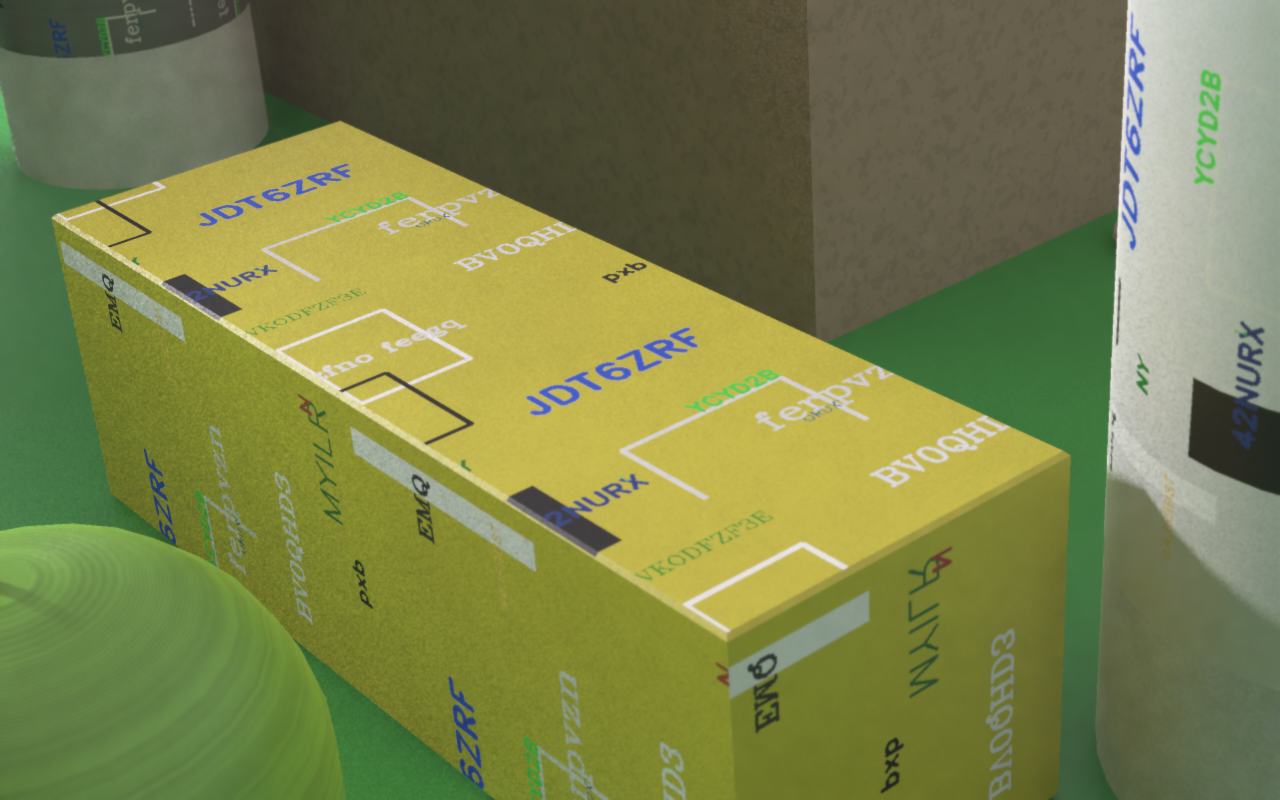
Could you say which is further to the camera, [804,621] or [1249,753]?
[1249,753]

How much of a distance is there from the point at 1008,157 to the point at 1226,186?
24.1cm

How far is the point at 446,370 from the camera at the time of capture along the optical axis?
0.358 meters

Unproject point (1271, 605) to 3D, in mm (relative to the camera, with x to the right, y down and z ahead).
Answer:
(90, 29, 304)

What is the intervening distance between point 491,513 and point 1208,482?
0.348 feet

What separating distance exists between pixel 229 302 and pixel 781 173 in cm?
15.1

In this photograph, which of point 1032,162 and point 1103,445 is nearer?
point 1103,445

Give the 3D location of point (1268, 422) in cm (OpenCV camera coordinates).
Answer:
(8.6, 0.3, 29.2)

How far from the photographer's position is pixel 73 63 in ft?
1.961

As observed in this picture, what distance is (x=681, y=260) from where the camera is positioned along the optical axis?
0.531 meters

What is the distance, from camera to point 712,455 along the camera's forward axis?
32.7 centimetres

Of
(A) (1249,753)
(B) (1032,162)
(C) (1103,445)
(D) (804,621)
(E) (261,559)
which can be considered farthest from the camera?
(B) (1032,162)

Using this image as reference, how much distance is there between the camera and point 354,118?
639 mm

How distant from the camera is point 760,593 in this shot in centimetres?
29.3

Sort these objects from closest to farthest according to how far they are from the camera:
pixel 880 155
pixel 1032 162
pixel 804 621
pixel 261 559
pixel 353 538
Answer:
pixel 804 621 → pixel 353 538 → pixel 261 559 → pixel 880 155 → pixel 1032 162

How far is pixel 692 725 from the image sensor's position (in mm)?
300

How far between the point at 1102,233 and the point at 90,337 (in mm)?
257

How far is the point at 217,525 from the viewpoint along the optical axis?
417 mm

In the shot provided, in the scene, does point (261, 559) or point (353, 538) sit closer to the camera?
point (353, 538)

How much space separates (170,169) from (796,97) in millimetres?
222

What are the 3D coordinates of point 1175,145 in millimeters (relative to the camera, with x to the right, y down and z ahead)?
(73, -35, 290)

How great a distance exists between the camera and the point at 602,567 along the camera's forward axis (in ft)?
0.998

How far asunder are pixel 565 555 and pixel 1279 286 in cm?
10.7
